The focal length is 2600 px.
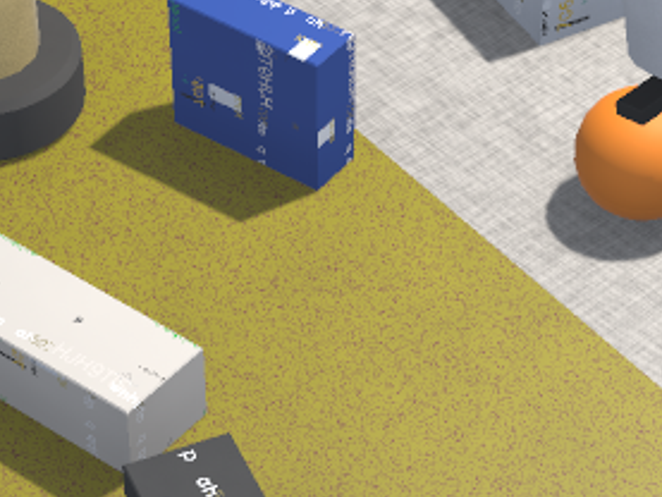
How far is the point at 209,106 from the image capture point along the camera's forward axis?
1208mm

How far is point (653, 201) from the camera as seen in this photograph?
3.774 feet

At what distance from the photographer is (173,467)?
1.016m

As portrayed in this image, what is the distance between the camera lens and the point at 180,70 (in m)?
1.206

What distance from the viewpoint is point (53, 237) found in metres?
1.173

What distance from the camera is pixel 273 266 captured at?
1159 millimetres
